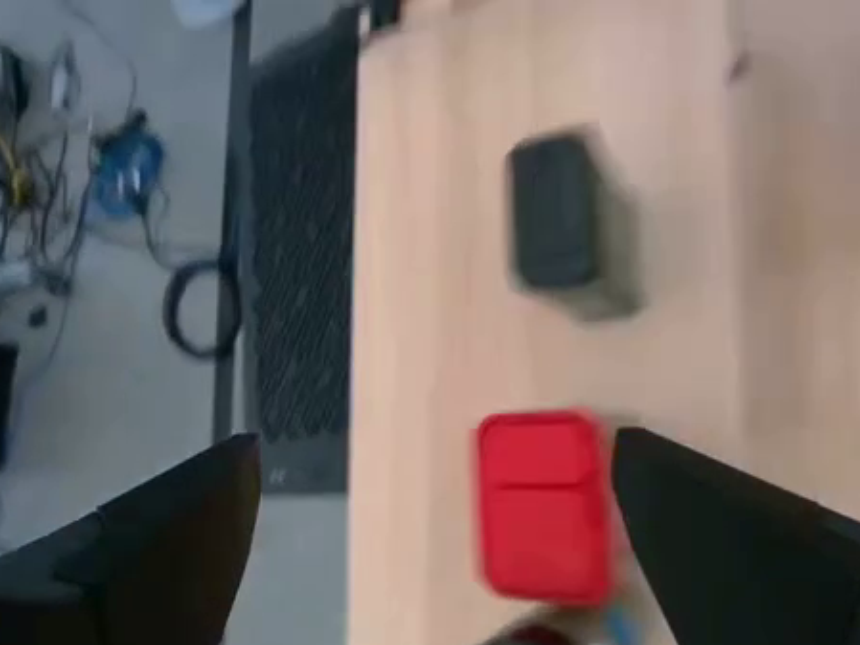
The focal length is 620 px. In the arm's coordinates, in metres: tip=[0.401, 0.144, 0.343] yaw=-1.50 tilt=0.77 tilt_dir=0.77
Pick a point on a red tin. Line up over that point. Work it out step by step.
Red tin: pixel (543, 502)
Going straight down, the gripper lands at: (651, 472)
Gap right in the picture ~ -0.022 m
Gap up in the picture ~ -0.010 m
Picture right, in the arm's axes = (cos(yaw), sin(yaw)) = (cos(-1.50), sin(-1.50)) = (0.071, -0.997)
Picture up, in the arm's axes = (-sin(yaw), cos(yaw)) = (0.997, 0.071)
Move = gap right * picture right + gap up * picture up = -0.022 * (0.071, -0.997) + (-0.010) * (0.997, 0.071) = (-0.012, 0.021) m
Goal = tip + move = (0.401, 0.144) + (-0.012, 0.021) = (0.389, 0.165) m
Distance to move = sqrt((-0.012)**2 + 0.021**2) = 0.024 m
Lined up before the move (within 0.02 m)? 0.024 >= 0.02, so no
